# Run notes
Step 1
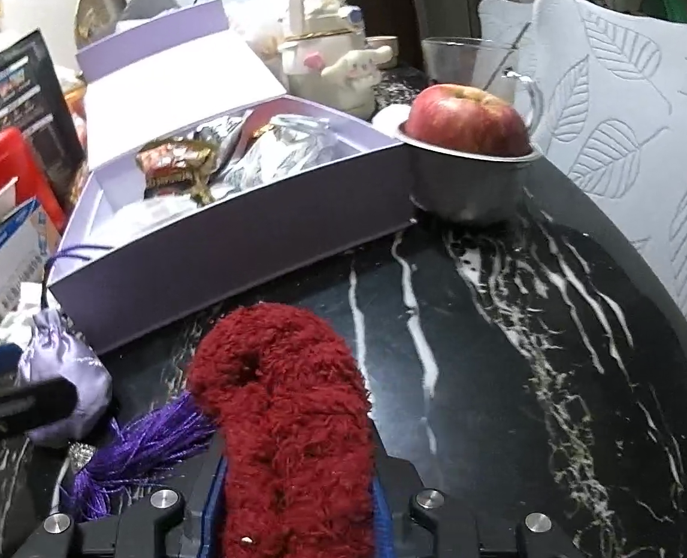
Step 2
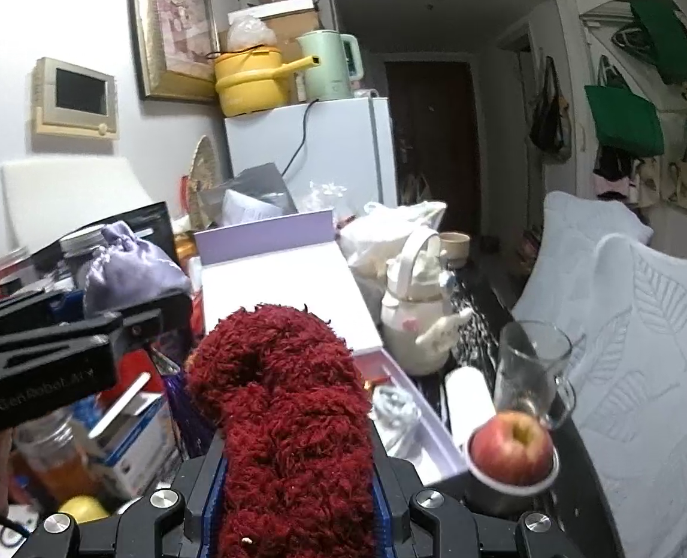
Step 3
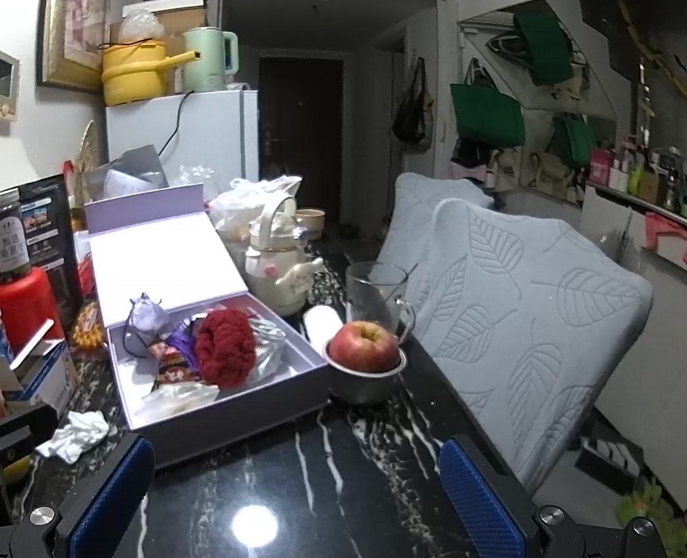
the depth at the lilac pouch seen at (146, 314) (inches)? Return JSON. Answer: {"result_in": 16.5}
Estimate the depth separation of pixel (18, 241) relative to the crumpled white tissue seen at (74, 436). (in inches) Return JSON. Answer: {"result_in": 1.7}
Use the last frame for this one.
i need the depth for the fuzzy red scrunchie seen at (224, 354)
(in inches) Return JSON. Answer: {"result_in": 14.4}
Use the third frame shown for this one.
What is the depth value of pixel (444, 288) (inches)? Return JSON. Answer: {"result_in": 26.3}
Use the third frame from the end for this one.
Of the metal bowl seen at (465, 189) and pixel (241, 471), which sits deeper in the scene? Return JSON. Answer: {"result": "metal bowl seen at (465, 189)"}
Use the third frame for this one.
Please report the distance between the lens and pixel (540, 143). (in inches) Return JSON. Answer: {"result_in": 83.2}
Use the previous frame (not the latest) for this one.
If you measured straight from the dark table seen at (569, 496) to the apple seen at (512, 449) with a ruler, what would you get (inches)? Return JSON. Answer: {"result_in": 4.8}
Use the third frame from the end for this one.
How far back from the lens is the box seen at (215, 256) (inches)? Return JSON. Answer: {"result_in": 7.5}
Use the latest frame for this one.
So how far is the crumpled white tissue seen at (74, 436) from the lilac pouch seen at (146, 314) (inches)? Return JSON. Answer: {"result_in": 7.2}
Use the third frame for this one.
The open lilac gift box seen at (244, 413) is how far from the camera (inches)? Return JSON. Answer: {"result_in": 13.3}
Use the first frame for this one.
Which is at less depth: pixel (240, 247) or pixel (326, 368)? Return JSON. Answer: {"result": "pixel (326, 368)"}
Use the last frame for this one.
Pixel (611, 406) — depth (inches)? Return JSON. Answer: {"result_in": 50.4}
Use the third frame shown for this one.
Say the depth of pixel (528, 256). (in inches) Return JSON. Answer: {"result_in": 22.1}
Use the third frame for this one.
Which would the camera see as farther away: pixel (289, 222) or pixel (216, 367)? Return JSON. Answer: {"result": "pixel (289, 222)"}
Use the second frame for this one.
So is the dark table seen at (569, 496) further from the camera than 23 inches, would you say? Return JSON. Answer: {"result": false}
